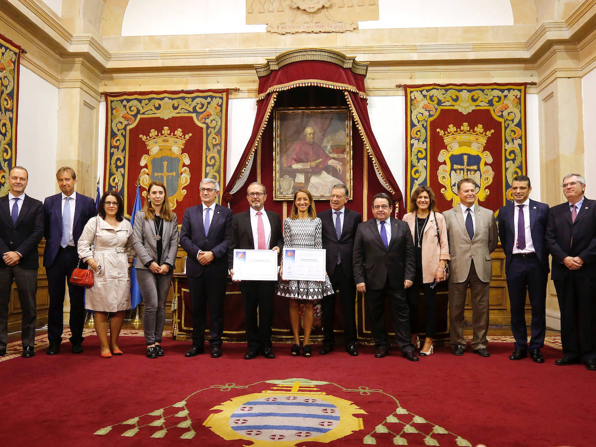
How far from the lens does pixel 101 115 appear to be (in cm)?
732

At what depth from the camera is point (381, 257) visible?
438cm

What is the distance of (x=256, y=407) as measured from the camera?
275cm

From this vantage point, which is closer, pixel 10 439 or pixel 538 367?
pixel 10 439

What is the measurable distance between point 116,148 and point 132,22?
2.02 m

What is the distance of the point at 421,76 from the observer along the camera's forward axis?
7.10 m

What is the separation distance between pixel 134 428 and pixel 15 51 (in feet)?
17.1

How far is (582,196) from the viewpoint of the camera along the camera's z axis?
14.0 ft

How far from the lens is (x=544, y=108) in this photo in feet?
22.4

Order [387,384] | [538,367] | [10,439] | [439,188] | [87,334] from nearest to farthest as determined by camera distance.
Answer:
[10,439], [387,384], [538,367], [87,334], [439,188]

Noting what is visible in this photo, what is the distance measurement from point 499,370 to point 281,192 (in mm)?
4010

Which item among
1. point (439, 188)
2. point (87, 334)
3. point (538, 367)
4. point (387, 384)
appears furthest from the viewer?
point (439, 188)

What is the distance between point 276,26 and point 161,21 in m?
1.81

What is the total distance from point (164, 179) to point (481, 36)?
5105mm

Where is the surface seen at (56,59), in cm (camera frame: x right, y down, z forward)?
(-341, -232, 667)

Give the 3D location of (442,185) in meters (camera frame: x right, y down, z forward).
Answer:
(2.07, -0.54, 6.92)

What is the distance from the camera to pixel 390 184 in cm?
665

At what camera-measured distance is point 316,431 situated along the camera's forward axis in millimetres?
2388

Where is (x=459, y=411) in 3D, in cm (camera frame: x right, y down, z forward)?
(91, 107, 274)

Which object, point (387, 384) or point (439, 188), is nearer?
point (387, 384)

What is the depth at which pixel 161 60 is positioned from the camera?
7.17 m

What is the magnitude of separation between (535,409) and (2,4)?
21.5 ft
